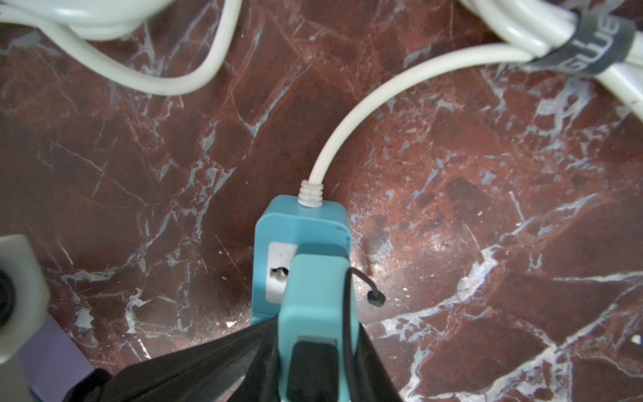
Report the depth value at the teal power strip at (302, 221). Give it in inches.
4
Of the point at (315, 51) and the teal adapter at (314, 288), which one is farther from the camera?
point at (315, 51)
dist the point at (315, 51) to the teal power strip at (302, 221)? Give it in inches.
3
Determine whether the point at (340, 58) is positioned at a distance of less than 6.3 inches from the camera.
yes
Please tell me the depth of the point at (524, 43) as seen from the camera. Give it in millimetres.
97
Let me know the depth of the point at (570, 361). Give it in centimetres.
16
